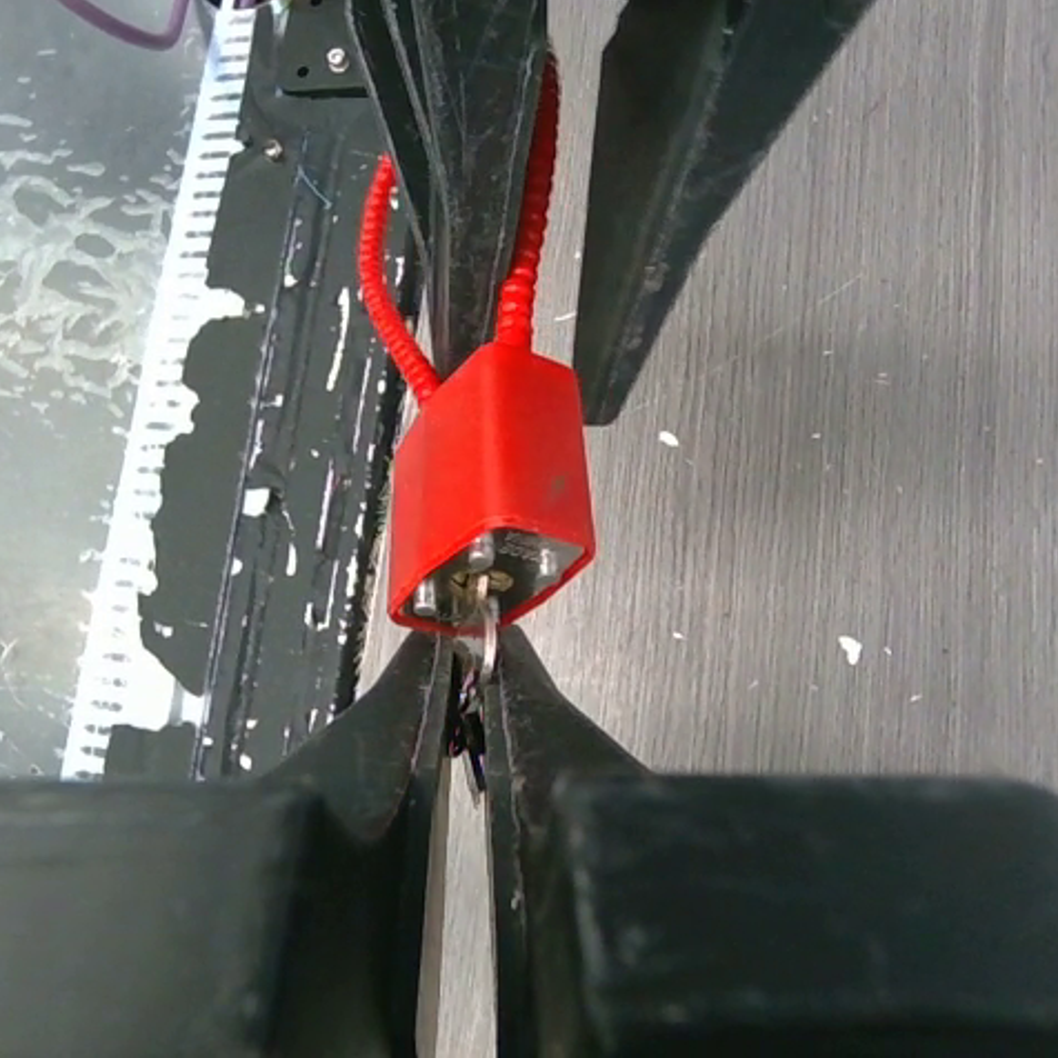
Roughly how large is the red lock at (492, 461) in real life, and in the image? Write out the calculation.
True span ≈ 3.5 cm
Edge pixels: (492, 343), (492, 596)
Apparent span = 596 − 343 = 253 px
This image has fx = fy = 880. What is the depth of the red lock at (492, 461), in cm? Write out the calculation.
Depth = focal length × true span ÷ apparent span = 880 × 3.5 ÷ 253 = 12.2 cm
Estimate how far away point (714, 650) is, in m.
0.335
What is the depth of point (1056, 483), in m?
0.315
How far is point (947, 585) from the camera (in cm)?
31.8
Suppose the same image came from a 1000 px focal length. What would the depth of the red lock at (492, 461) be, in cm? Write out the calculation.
Depth = focal length × true span ÷ apparent span = 1000 × 3.5 ÷ 253 = 13.8 cm
